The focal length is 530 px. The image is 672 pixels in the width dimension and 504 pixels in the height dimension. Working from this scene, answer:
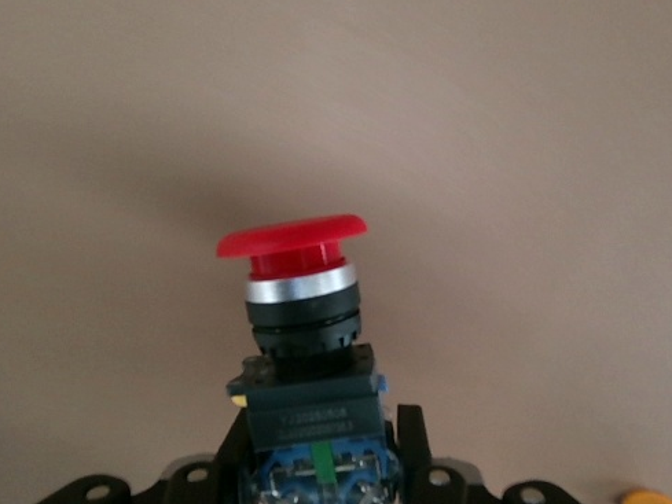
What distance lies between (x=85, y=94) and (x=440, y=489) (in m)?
0.283

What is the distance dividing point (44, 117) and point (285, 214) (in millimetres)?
142

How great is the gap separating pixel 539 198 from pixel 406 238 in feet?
0.280

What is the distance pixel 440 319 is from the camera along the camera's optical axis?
330 mm

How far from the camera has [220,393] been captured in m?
0.336

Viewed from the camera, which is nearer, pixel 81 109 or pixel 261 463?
pixel 261 463

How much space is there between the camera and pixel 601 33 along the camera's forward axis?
11.77 inches

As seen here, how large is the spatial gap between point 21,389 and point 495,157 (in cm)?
31.7

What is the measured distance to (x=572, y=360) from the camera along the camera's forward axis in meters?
0.338

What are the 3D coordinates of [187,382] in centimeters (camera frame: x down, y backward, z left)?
(8.0, -33.4, 9.1)

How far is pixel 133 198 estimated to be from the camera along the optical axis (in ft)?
1.023

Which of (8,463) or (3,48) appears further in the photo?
(8,463)

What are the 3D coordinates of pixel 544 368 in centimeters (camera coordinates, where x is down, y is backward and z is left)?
(7.6, -33.9, -13.6)

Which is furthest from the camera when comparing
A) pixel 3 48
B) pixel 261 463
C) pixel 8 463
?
pixel 8 463

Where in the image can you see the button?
(301, 364)

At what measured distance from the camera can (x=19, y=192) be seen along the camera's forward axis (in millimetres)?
309

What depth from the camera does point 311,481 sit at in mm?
135

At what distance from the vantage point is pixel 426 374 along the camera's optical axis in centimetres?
33.7
